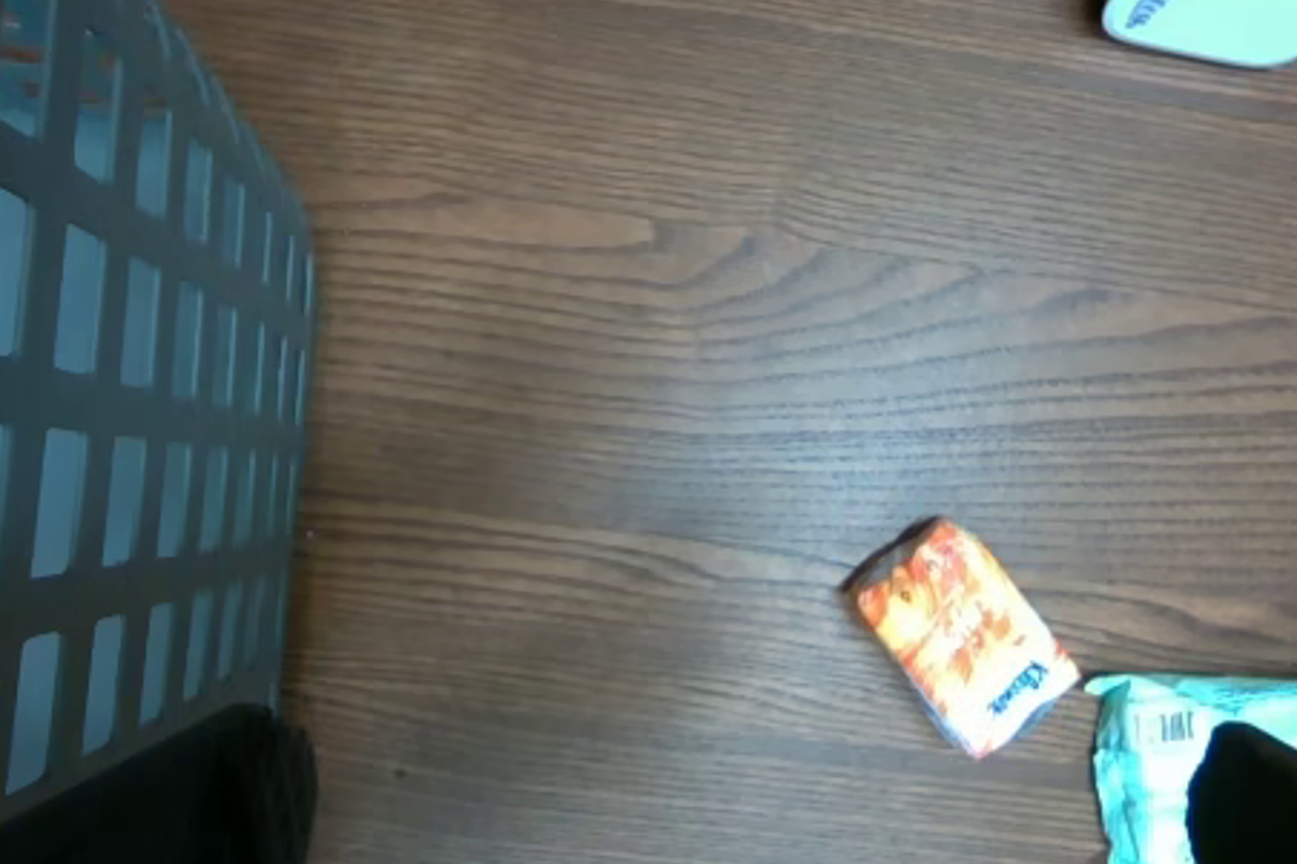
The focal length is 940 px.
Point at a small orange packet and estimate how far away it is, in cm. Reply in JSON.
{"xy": [959, 630], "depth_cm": 33.8}
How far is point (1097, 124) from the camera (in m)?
0.39
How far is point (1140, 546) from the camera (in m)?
0.38
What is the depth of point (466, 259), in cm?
36.0
